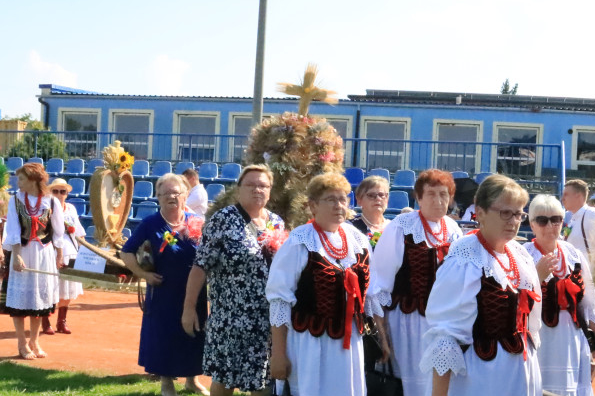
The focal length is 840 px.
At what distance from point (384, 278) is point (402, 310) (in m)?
0.29

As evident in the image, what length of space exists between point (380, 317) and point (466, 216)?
6.33 metres

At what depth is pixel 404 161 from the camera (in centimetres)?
1859

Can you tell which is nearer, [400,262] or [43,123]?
[400,262]

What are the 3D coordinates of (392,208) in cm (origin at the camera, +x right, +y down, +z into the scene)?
(174, 19, 1532)

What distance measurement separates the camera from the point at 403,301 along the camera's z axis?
573 cm

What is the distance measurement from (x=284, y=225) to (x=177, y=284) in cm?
122

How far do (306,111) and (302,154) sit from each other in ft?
1.92

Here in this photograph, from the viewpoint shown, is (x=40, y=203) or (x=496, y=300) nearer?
(x=496, y=300)

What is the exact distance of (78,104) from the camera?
25685 mm

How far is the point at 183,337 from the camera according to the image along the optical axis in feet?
23.5

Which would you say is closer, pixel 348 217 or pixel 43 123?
pixel 348 217

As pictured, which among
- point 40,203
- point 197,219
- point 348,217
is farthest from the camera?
point 40,203

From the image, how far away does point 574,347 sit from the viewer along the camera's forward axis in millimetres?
5485

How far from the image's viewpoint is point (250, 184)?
18.9 feet

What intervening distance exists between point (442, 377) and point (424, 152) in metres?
15.0

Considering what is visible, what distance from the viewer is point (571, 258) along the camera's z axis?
18.2ft

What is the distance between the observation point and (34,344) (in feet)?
29.9

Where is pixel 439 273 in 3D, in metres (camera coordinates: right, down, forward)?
(0.70, 0.37, 4.10)

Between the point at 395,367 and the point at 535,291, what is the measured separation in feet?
5.64

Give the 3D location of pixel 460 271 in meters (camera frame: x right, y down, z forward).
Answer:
(0.79, 0.35, 4.01)

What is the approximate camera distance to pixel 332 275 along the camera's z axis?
5.08 m

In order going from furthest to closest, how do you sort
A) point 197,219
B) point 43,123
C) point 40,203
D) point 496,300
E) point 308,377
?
point 43,123, point 40,203, point 197,219, point 308,377, point 496,300
